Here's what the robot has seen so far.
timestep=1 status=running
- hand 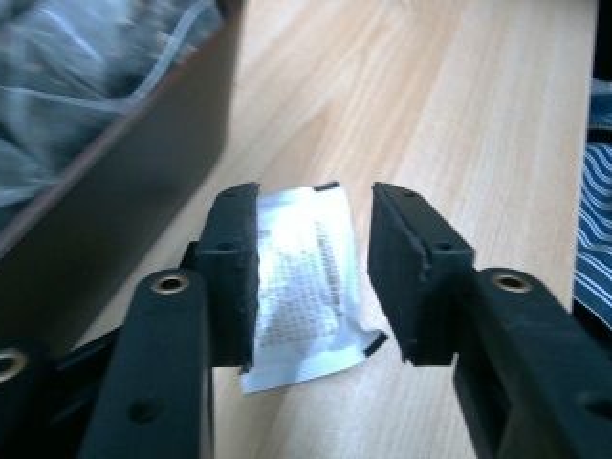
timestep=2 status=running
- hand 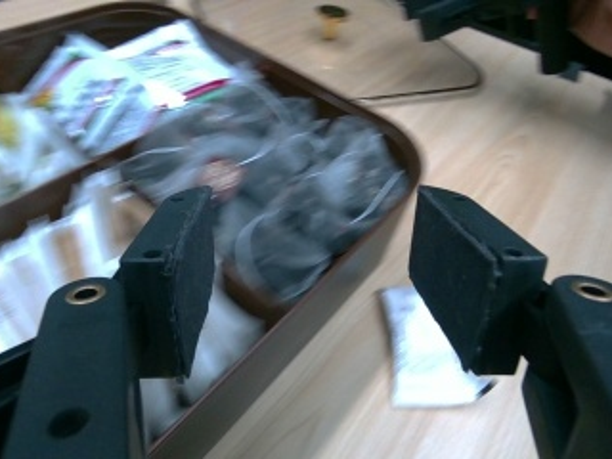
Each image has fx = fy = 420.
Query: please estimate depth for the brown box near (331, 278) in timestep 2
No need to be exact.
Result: 0.17 meters
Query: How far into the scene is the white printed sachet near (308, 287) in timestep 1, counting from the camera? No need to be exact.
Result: 0.14 meters
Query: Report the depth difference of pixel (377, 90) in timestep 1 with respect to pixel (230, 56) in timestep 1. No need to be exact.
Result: 0.08 meters
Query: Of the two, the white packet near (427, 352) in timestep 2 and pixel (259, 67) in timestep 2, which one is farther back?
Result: Pixel (259, 67) in timestep 2
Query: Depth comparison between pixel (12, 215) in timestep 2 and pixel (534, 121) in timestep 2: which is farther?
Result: Pixel (534, 121) in timestep 2
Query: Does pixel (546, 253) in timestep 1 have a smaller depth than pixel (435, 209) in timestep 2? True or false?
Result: False
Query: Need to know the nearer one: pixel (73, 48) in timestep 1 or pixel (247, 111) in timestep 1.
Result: Pixel (73, 48) in timestep 1
